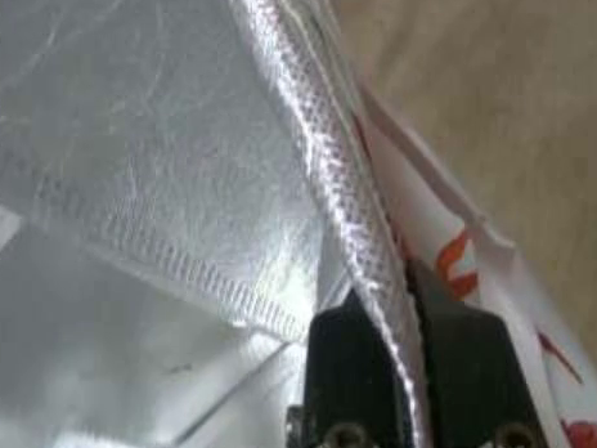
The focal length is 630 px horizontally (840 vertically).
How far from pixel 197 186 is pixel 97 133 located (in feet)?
0.112

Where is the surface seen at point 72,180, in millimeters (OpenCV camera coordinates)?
(-74, -10, 212)

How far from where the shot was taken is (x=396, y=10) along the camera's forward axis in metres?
1.291

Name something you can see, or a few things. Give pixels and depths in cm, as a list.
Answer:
- bag (110, 129): 20.9 cm

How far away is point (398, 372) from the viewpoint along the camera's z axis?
0.102m

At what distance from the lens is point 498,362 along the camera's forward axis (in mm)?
104

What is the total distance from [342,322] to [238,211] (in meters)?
0.104

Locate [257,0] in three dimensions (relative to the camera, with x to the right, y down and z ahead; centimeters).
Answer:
(-0.8, -3.3, 12.5)

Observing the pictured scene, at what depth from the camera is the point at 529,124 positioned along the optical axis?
2.894ft

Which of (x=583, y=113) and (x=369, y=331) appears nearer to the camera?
(x=369, y=331)

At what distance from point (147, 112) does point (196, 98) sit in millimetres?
17

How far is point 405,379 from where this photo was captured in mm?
101

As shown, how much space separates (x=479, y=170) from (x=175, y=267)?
0.738 m

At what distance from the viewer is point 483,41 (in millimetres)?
1057

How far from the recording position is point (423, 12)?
1.227 m

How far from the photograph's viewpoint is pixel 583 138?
2.641 ft

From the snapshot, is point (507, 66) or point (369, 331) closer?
point (369, 331)
